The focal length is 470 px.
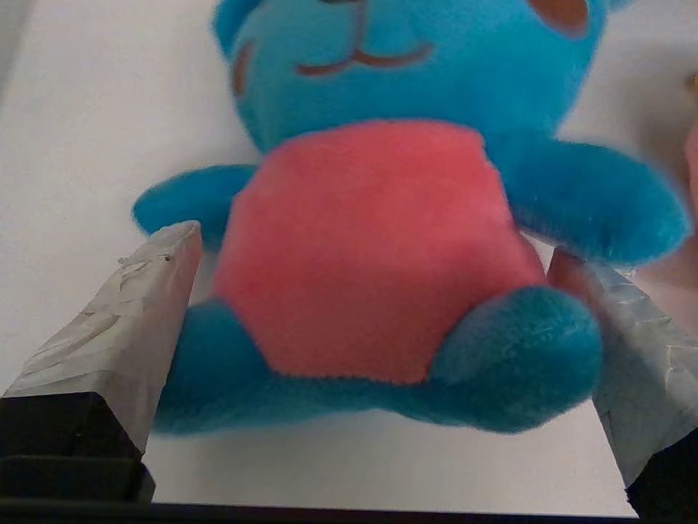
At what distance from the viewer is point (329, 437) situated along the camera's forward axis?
0.157 metres

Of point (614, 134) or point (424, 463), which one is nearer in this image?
point (424, 463)

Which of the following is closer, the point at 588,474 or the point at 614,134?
the point at 588,474

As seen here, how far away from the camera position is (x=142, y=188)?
182 millimetres

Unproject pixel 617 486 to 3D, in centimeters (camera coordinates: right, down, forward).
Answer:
(8.8, 7.4, 15.7)

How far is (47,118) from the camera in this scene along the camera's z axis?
190mm

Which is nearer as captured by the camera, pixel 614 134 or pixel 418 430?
pixel 418 430

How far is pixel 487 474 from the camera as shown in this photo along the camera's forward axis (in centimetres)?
15.4

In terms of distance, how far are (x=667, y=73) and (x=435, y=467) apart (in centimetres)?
22.3

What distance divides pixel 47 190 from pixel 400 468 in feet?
0.540

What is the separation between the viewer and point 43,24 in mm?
211

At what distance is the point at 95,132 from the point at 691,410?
0.687ft

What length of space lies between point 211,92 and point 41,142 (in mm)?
72

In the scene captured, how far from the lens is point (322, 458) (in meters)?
0.154

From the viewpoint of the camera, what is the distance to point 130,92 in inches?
7.85

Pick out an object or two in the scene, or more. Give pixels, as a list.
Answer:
- blue plush toy (390,219)

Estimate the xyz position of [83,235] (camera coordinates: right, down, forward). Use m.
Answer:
(-0.098, -0.010, 0.171)

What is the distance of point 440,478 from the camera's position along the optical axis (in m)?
0.153
